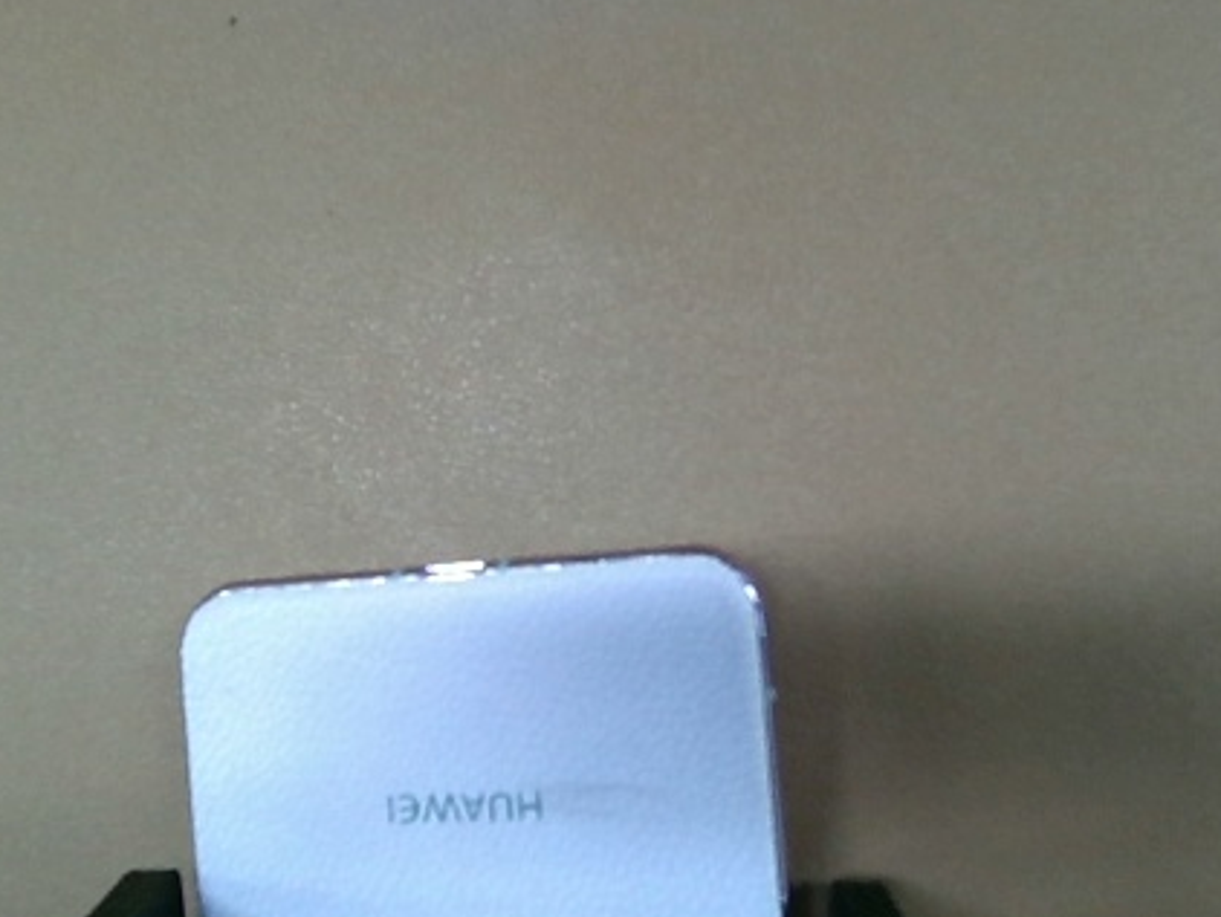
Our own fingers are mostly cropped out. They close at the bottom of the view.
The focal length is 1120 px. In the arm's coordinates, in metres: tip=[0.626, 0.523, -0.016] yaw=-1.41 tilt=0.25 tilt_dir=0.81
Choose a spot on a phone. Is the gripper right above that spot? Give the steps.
Phone: at (496, 880)
Where the gripper would land: (515, 909)
Offset right in the picture ~ 0.005 m
Offset up in the picture ~ 0.012 m
Picture right, in the arm's axes = (cos(yaw), sin(yaw)) = (cos(-1.41), sin(-1.41)) = (0.160, -0.987)
Picture up, in the arm's axes = (-sin(yaw), cos(yaw)) = (0.987, 0.160)
Move = offset right * picture right + offset up * picture up = 0.005 * (0.160, -0.987) + 0.012 * (0.987, 0.160) = (0.013, -0.003) m
Goal = tip + move = (0.626, 0.523) + (0.013, -0.003) = (0.639, 0.520) m
Length of the move = sqrt(0.013**2 + (-0.003)**2) = 0.013 m
Lined up (within 0.02 m)? 0.013 < 0.02, so yes
